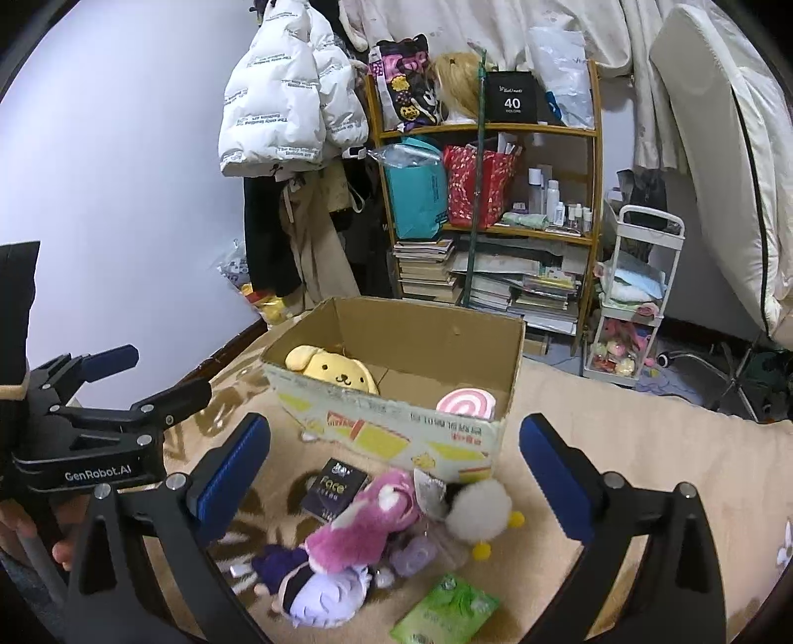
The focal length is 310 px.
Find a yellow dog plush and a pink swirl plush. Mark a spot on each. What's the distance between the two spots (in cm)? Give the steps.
Yellow dog plush: at (337, 374), depth ≈ 33.6 cm
Pink swirl plush: at (466, 402), depth ≈ 28.4 cm
Difference across the image ≈ 13.4 cm
Depth difference = 33.6 - 28.4 = 5.2 cm
Total distance = sqrt(difference across the image^2 + depth difference^2) = sqrt(13.4^2 + 5.2^2) = 14.4 cm
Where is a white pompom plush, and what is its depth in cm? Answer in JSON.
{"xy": [479, 510], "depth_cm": 20.7}
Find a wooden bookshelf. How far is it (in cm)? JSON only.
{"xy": [535, 235], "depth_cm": 82.1}
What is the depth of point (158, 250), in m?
0.849
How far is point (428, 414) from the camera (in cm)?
22.0
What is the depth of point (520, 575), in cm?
18.2
